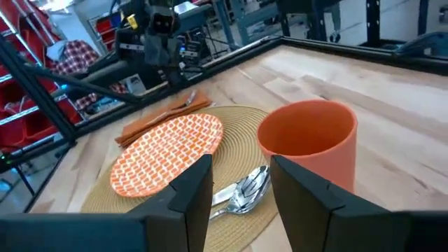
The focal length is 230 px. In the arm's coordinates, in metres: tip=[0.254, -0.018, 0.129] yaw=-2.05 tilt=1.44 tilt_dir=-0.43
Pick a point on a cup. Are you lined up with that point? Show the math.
Cup: pixel (316, 157)
Spot straight below the gripper: below the image
Error right in the image ≈ 0.043 m
Error up in the image ≈ 0.041 m
Image right, in the arm's axes = (cos(yaw), sin(yaw)) = (cos(-2.05), sin(-2.05)) = (-0.461, -0.887)
Image up, in the arm's axes = (-sin(yaw), cos(yaw)) = (0.887, -0.461)
Move = error right × image right + error up × image up = 0.043 × (-0.461, -0.887) + 0.041 × (0.887, -0.461) = (0.017, -0.057) m
New position = tip + move = (0.254, -0.018) + (0.017, -0.057) = (0.271, -0.075) m
Distance to move = √(0.017² + (-0.057)²) = 0.059 m
Lined up (within 0.02 m)? 0.059 ≥ 0.02, so no
